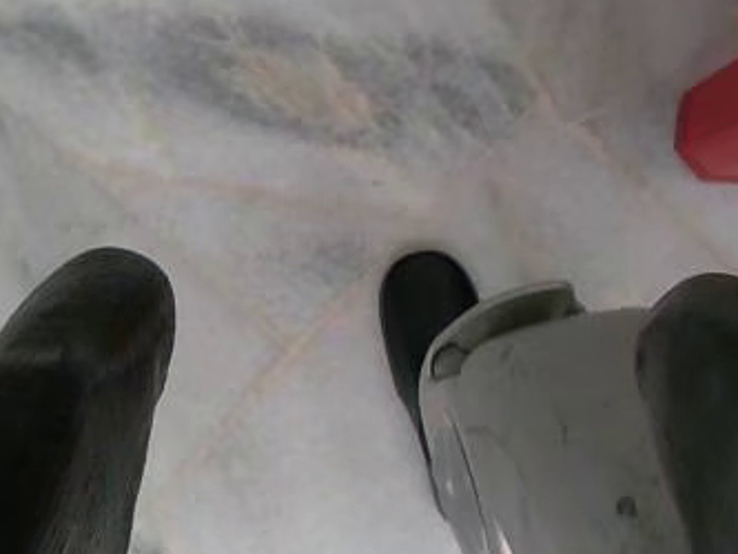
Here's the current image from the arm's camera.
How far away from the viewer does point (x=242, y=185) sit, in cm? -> Close to 63.0 cm.
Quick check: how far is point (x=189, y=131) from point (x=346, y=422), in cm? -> Roughly 23.2 cm in a straight line.
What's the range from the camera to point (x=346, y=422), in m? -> 0.642 m from the camera.
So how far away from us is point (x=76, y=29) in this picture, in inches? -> Looks like 24.5 in.
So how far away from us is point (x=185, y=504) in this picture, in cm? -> Roughly 64.8 cm from the viewpoint.
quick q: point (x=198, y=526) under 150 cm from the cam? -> yes
